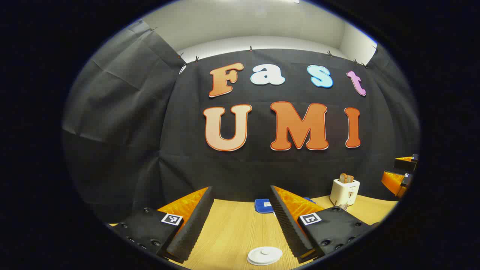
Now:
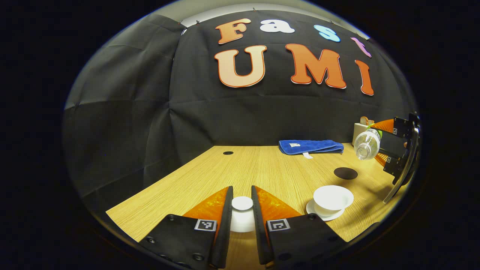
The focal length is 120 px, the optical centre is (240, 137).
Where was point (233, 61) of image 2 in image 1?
[219, 121]
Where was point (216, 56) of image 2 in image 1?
[204, 112]
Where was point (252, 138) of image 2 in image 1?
[231, 195]
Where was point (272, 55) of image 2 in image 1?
[256, 116]
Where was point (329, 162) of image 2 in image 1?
hidden
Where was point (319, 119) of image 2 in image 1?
[296, 180]
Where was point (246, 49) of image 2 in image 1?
[232, 109]
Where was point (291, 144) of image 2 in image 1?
[264, 204]
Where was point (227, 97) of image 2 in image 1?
[211, 157]
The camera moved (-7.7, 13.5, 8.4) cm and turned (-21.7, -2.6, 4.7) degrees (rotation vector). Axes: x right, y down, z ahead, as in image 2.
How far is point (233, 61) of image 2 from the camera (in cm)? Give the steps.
Same point in image 1: (219, 121)
Lens distortion: too large to triangulate
Estimated depth ≈ 58.2 cm
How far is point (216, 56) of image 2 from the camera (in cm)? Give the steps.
Same point in image 1: (204, 112)
Lens distortion: too large to triangulate
Estimated depth ≈ 58.9 cm
